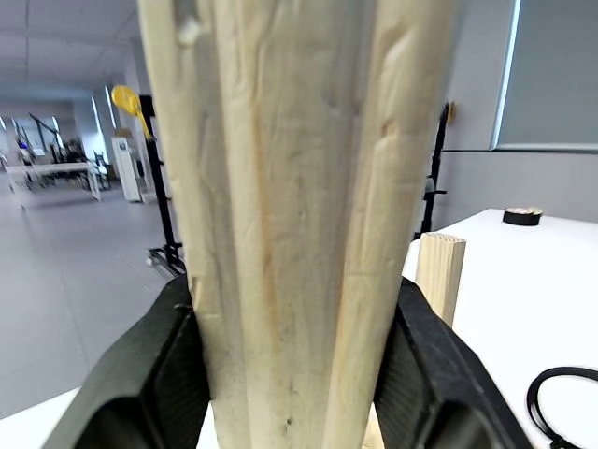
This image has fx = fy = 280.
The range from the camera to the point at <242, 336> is 6.3 cm.
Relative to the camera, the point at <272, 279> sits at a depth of 5.7 cm.
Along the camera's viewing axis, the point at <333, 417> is 7.4 cm out.
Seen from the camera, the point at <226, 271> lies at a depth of 5.8 cm.
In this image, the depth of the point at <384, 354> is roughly 6.5 cm.
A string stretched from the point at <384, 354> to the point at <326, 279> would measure 2.4 cm.
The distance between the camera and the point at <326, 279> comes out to 5.8 cm.
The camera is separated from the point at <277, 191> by 5.2 cm.
